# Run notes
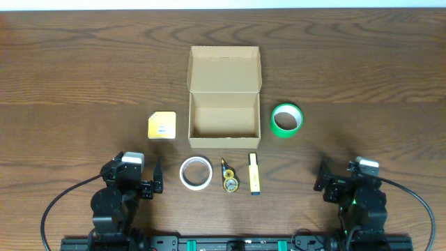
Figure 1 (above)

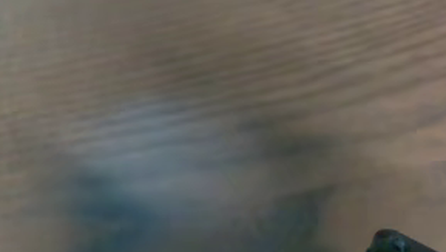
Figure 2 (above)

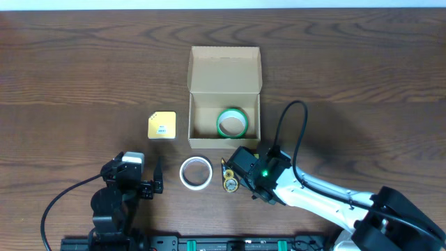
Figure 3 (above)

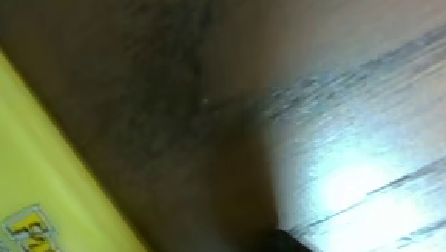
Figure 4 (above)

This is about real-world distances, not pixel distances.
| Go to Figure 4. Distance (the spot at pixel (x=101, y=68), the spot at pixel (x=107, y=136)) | 1.3 cm |
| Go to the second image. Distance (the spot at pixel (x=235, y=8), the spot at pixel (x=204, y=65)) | 3.7 cm |
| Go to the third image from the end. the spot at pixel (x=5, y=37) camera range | 22.9 cm |
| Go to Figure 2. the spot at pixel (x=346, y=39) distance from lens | 24.3 cm |
